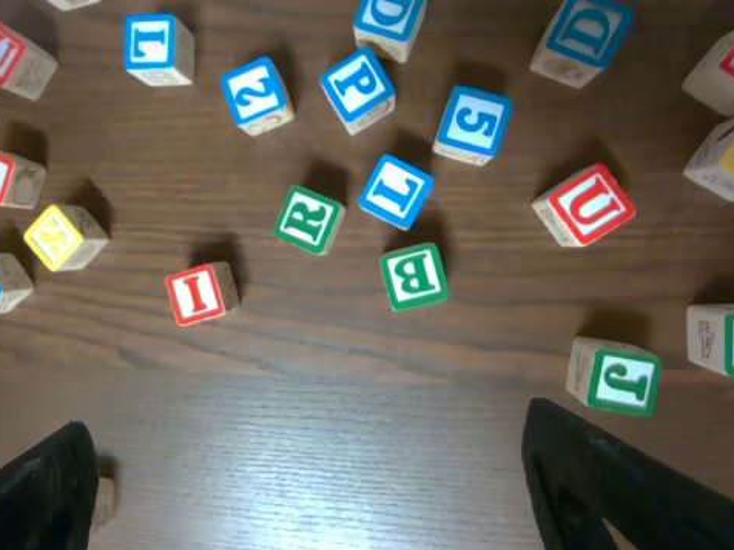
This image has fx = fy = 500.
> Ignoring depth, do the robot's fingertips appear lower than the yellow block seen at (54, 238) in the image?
Yes.
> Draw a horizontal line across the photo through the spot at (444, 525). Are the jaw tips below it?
No.
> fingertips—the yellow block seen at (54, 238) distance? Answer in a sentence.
The straight-line distance between the gripper tips and the yellow block seen at (54, 238) is 25.4 cm.
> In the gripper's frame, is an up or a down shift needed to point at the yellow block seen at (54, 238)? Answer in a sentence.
In the gripper's frame, the vertical direction toward the yellow block seen at (54, 238) is down.
